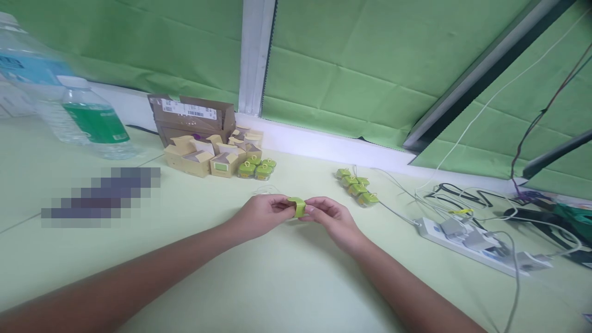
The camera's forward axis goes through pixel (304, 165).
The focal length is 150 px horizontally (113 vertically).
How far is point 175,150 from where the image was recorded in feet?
1.217

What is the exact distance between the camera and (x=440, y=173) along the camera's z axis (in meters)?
0.755

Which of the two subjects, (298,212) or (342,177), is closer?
(298,212)

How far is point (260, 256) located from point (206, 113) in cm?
46.0

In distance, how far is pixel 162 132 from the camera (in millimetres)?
425

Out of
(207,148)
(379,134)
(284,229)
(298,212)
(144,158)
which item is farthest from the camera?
(379,134)

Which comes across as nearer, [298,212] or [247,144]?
[298,212]

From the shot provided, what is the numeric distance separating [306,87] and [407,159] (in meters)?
0.631

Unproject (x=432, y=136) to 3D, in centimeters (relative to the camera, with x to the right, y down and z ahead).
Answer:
(60.5, -18.0, 70.0)

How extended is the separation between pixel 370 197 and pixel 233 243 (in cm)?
37.0

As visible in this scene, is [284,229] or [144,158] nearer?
[284,229]

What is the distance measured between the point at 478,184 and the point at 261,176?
1131 millimetres

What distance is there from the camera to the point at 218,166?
1.295 feet

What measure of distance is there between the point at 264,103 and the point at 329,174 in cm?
46.3

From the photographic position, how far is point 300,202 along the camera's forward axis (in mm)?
278

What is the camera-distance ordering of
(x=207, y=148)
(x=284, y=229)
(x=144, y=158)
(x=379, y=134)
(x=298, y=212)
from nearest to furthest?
1. (x=298, y=212)
2. (x=284, y=229)
3. (x=207, y=148)
4. (x=144, y=158)
5. (x=379, y=134)

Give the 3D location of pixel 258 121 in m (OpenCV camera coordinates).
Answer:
(-0.194, -0.246, 0.631)

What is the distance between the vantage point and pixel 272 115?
0.626m

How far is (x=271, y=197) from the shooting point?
266mm

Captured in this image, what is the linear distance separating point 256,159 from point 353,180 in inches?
13.36

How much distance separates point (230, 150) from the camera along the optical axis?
1.332ft

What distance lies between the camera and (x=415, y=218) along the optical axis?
456 millimetres

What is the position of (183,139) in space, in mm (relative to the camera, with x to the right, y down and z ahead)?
(-301, -84, 368)
